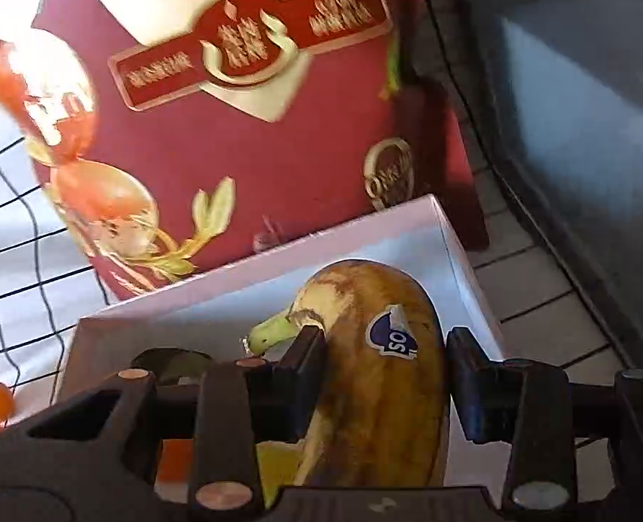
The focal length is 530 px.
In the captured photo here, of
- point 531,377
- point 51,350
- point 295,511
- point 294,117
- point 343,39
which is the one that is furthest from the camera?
point 51,350

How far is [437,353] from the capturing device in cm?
11.4

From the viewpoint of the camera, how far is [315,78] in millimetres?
203

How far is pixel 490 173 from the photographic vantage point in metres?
0.32

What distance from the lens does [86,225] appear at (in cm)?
28.8

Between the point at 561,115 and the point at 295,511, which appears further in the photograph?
the point at 561,115

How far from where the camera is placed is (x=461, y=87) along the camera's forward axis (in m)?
0.26

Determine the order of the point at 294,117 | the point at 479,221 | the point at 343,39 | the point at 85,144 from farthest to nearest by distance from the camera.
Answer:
the point at 479,221 → the point at 85,144 → the point at 294,117 → the point at 343,39

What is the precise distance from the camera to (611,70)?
15.5 cm

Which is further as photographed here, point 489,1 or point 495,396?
point 489,1

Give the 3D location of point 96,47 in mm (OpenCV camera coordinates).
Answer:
(-98, -88, 203)

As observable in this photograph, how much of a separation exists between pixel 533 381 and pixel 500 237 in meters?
0.22

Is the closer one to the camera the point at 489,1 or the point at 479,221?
the point at 489,1

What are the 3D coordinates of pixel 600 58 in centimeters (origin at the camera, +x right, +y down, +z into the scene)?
(9.9, -7.1, 16.4)

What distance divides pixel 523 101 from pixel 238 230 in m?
0.15

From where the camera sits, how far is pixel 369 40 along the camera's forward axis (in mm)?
194

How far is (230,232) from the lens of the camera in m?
0.25

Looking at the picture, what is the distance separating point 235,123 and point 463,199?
0.12 m

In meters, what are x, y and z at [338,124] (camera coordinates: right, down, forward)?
(0.007, -0.056, 0.216)

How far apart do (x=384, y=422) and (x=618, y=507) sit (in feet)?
0.18

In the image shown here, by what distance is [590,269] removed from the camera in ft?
0.68

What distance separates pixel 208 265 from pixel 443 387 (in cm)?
17.8
